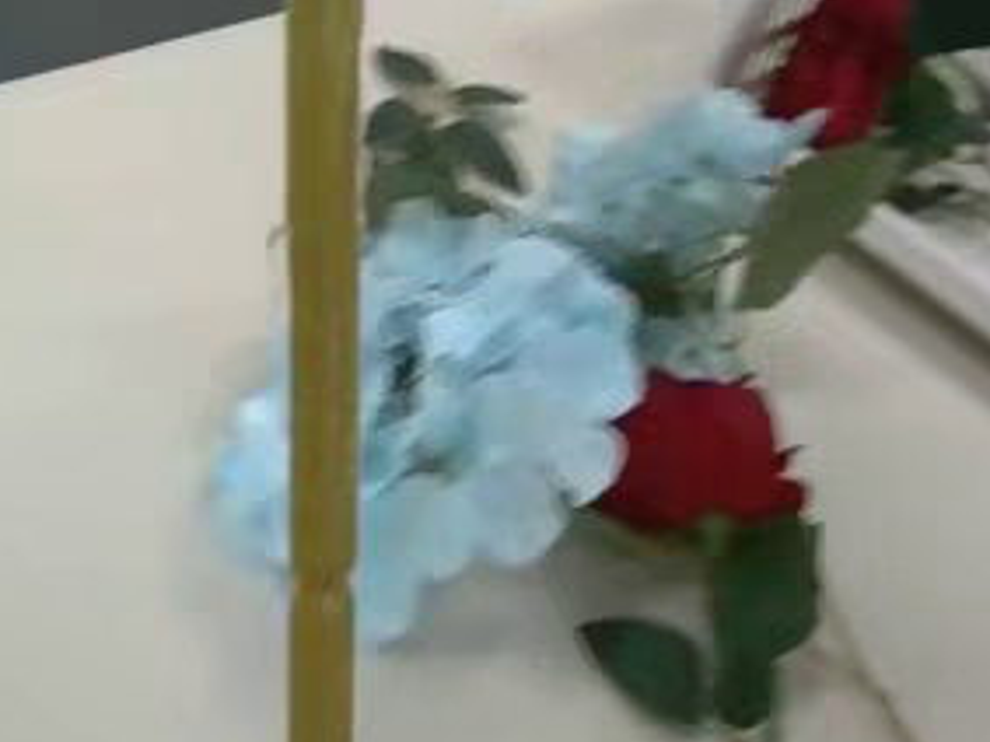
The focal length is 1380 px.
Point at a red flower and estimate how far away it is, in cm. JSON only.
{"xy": [848, 57], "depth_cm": 81.1}
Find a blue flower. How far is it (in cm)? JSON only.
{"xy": [488, 383], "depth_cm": 44.8}
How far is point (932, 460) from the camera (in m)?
0.682
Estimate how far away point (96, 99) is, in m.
0.658
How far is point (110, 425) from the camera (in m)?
0.516
